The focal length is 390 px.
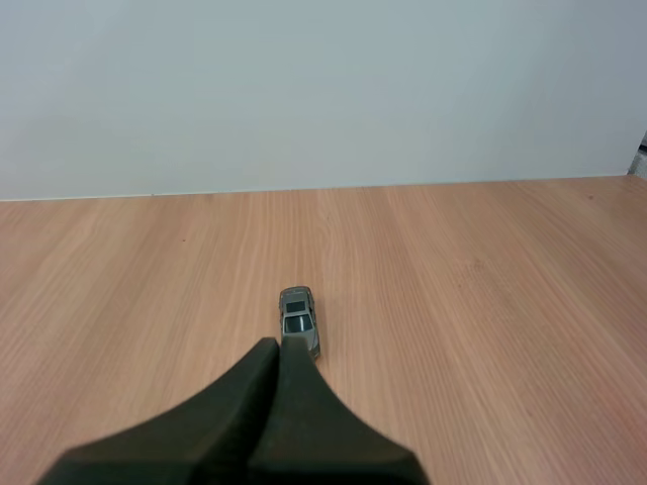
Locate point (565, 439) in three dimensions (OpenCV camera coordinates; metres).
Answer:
(0.139, 0.112, 0.226)

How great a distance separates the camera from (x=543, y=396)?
248 millimetres

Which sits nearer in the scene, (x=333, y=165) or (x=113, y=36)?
(x=113, y=36)

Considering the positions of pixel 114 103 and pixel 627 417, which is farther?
pixel 114 103

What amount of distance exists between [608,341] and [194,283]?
33.0 cm

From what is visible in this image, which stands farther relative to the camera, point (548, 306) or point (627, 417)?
point (548, 306)

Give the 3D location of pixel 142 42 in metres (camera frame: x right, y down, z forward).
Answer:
(-0.182, -0.202, 0.384)

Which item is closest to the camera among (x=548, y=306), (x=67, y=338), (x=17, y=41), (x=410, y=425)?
(x=410, y=425)

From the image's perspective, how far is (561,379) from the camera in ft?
0.847

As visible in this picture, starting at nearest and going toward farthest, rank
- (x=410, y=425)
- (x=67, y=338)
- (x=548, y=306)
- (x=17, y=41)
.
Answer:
1. (x=410, y=425)
2. (x=67, y=338)
3. (x=548, y=306)
4. (x=17, y=41)

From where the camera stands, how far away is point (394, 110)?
0.441m

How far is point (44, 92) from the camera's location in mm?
405

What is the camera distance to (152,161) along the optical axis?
0.457 meters

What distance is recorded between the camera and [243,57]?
1.305 feet

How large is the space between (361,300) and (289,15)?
0.927 feet

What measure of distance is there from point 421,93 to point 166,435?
44.3cm

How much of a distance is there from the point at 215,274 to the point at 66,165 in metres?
0.257

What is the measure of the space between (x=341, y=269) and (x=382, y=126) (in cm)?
19.2

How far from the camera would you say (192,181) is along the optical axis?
47.6cm

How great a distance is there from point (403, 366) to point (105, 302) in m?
0.246

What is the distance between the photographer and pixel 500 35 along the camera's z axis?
15.87 inches

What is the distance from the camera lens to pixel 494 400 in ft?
0.808

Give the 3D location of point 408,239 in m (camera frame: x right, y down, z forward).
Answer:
(0.083, -0.007, 0.394)
